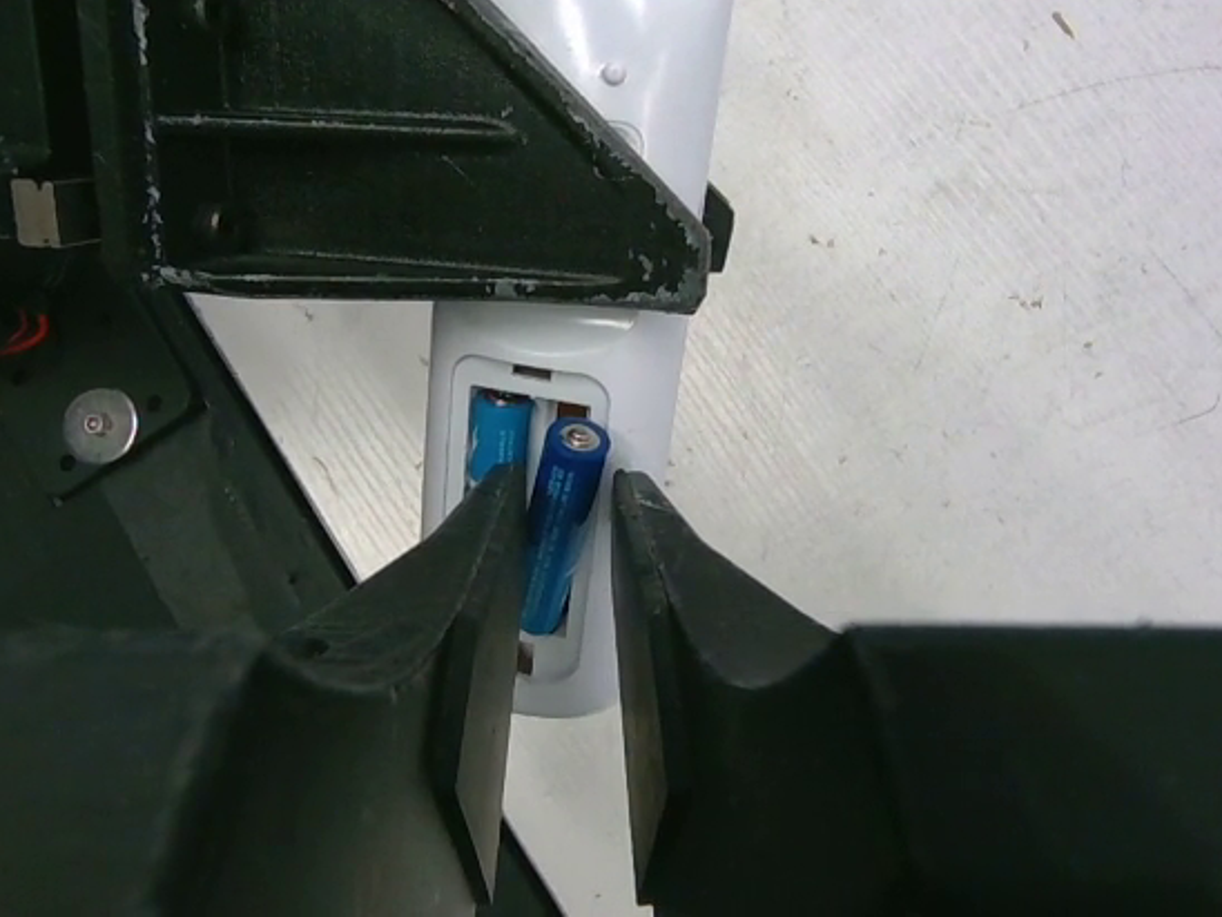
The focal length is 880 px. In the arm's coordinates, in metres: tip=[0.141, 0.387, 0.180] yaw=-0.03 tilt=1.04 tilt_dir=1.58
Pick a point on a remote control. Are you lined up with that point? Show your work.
Remote control: pixel (612, 50)
Going straight down, the gripper lands at: (566, 489)
Error right in the picture ≈ 0.009 m
Error up in the picture ≈ 0.062 m
Picture right, in the arm's axes = (cos(yaw), sin(yaw)) = (cos(-0.03), sin(-0.03)) = (1.000, -0.030)
Picture up, in the arm's axes = (-sin(yaw), cos(yaw)) = (0.030, 1.000)
Move = error right · picture right + error up · picture up = 0.009 · (1.000, -0.030) + 0.062 · (0.030, 1.000) = (0.011, 0.062) m
Target = tip + move = (0.141, 0.387) + (0.011, 0.062) = (0.152, 0.449) m
Length of the move = √(0.011² + 0.062²) = 0.063 m
Lined up (within 0.02 m)? 0.063 ≥ 0.02, so no
